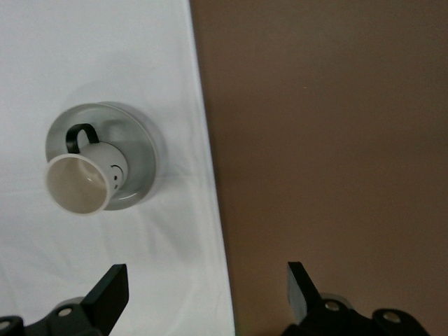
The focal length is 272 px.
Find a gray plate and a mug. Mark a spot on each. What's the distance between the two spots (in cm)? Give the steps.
Gray plate: pixel (143, 146), depth ≈ 44.2 cm
Mug: pixel (83, 180), depth ≈ 46.7 cm
Difference across the image ≈ 12.5 cm
Depth difference = 46.7 - 44.2 = 2.5 cm
Straight-line distance = sqrt(difference across the image^2 + depth difference^2) = sqrt(12.5^2 + 2.5^2) = 12.7 cm
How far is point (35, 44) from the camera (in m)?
0.40
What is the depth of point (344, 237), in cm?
49.2
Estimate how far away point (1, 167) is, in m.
0.48
